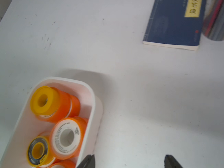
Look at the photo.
Operator: Fingertips to the box at 94,100, what's the distance in cm? Roughly is fine.
Robot: It's 14 centimeters.
